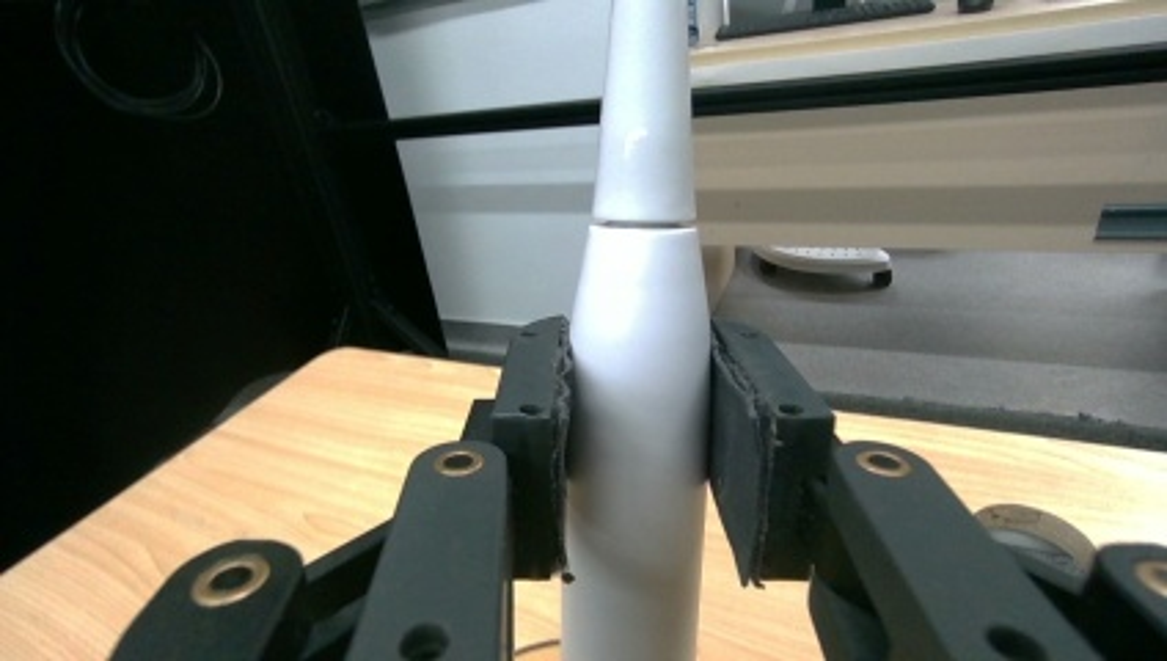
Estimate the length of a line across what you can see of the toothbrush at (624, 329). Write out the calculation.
Physical span: about 2.2 cm
Edge pixels: (570, 328), (708, 332)
Span in the image = sqrt((708 - 570)^2 + (332 - 328)^2) = 138 px
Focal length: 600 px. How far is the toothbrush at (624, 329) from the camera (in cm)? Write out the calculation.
Depth = focal length * physical span / span in the image = 600 * 2.2 / 138 = 9.6 cm
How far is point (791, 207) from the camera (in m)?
1.226
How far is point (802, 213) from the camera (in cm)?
122.4
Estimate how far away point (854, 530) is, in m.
0.064
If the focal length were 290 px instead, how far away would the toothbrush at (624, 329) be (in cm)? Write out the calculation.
Depth = focal length * physical span / span in the image = 290 * 2.2 / 138 = 4.6 cm
